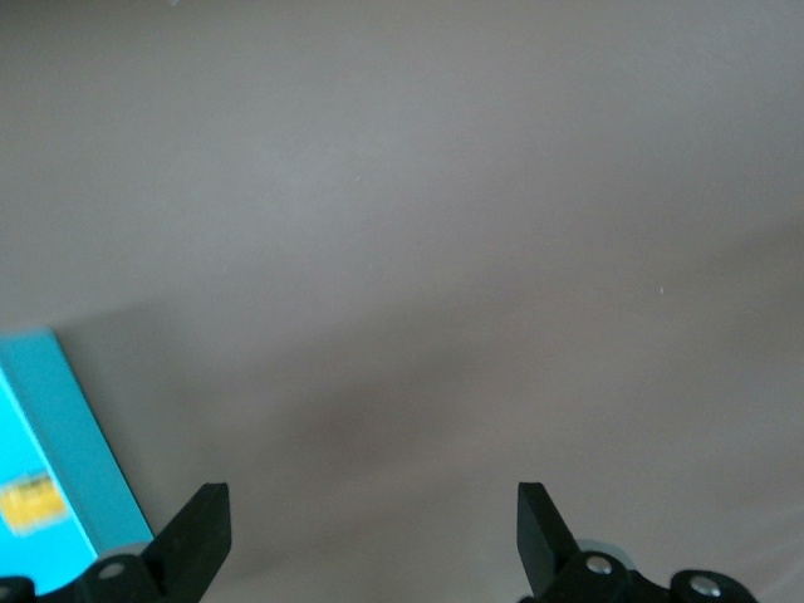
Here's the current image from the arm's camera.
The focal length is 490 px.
Q1. Give me the side offset to the bin at pixel (x=55, y=413), measured from the fingertips.
A. right 31.2 cm
B. left 31.2 cm
A1. B. left 31.2 cm

Q2. Tell me how much farther the gripper must advance to line up with the bin at pixel (x=55, y=413).
A. 27.4 cm
B. 42.0 cm
A2. A. 27.4 cm

